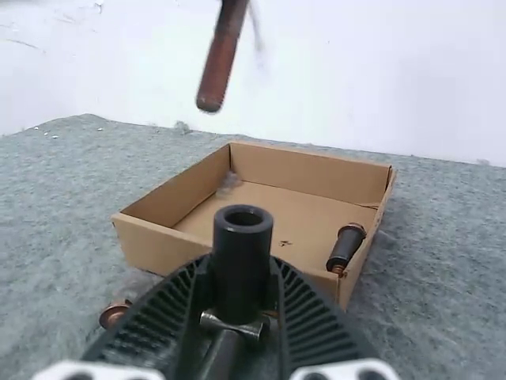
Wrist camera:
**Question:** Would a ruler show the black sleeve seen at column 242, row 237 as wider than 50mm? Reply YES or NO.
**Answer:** NO.

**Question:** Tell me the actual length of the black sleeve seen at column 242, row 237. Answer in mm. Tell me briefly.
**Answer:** Roughly 40mm at its longest.

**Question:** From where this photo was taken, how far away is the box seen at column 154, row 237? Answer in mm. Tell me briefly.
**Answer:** 213mm or so.

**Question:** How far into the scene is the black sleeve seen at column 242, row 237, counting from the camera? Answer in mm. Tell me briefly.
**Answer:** About 104mm.

